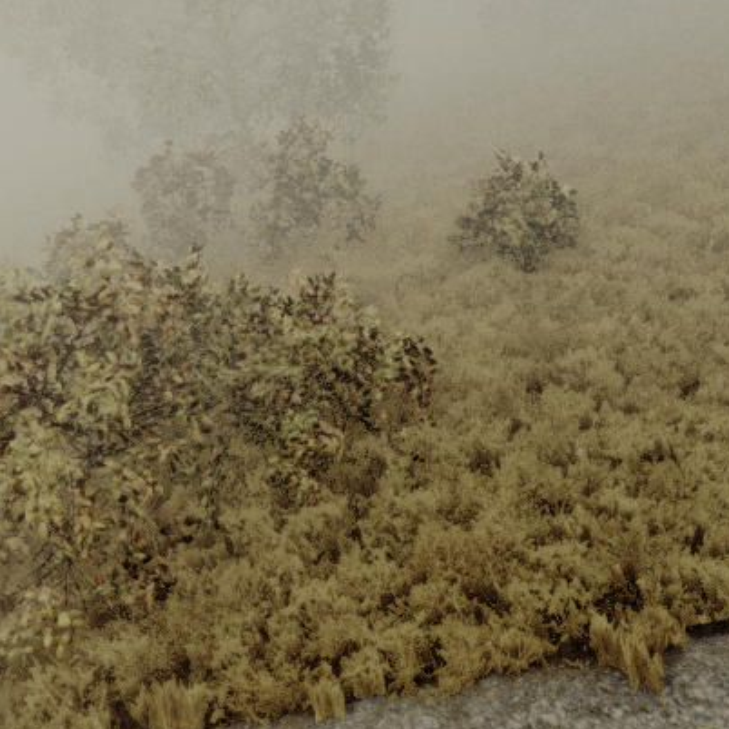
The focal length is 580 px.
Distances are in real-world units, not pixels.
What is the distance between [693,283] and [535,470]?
492 cm

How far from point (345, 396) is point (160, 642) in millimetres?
3450

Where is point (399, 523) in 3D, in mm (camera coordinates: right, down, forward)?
(358, 1713, 6174)

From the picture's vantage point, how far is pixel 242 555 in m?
6.44

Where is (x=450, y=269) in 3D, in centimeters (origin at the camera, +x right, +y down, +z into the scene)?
(166, -185, 1181)

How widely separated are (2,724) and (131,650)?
1.43 metres

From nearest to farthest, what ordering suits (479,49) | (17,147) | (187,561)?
(187,561), (479,49), (17,147)

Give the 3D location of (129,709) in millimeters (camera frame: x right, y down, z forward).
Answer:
(-2110, 3106, 4894)

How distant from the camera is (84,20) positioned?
1876cm

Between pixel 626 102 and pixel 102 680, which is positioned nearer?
pixel 102 680

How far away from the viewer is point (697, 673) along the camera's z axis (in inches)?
166

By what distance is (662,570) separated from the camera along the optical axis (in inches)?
204

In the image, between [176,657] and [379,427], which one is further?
[379,427]

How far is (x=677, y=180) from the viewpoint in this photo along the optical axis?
13.0 meters

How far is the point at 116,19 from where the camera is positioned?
21114 millimetres

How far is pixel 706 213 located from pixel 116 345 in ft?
35.6

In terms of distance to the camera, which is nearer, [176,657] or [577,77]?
[176,657]

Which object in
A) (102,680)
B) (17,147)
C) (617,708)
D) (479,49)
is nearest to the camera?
(617,708)

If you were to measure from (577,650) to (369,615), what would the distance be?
1.83 metres

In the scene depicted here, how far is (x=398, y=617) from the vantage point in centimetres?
539

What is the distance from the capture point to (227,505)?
6723 mm

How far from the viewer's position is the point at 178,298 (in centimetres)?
645
